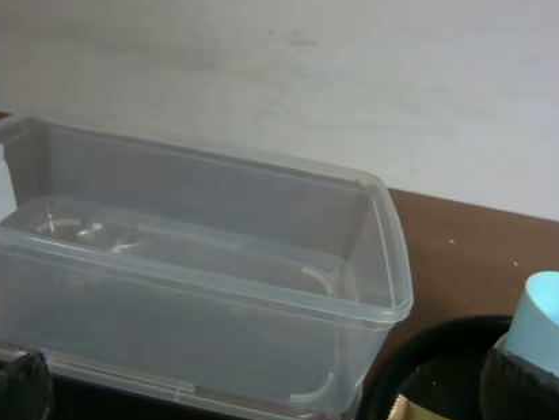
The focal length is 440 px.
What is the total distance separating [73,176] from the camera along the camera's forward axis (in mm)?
417

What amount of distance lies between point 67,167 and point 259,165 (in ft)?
0.609

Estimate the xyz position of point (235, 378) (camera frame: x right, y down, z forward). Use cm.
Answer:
(-2.7, 10.5, 27.1)

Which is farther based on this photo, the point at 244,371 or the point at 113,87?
the point at 113,87

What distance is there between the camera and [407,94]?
57.3 centimetres

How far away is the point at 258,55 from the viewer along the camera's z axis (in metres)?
0.569

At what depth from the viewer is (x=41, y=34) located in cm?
58.3

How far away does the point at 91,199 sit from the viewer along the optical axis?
1.418 feet

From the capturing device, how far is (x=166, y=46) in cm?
57.4

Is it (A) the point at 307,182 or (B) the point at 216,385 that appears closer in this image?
(B) the point at 216,385

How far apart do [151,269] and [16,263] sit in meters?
0.083

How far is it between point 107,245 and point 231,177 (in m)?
0.128

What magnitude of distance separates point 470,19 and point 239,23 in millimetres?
276

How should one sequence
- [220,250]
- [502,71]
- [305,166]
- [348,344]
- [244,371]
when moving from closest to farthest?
[348,344] → [244,371] → [305,166] → [220,250] → [502,71]

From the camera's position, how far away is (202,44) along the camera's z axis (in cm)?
56.9

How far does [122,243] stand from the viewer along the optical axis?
0.400 m

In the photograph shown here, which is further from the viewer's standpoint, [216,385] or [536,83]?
[536,83]

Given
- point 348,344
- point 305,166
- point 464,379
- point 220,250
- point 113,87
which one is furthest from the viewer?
point 113,87

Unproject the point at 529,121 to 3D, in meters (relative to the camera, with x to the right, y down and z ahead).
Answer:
(0.322, -0.113, 0.572)

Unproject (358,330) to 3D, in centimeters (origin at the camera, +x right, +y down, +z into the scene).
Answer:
(4.2, 6.4, 23.1)

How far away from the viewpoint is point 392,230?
303 millimetres

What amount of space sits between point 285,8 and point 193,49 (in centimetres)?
12.9

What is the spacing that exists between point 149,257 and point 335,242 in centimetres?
17.1
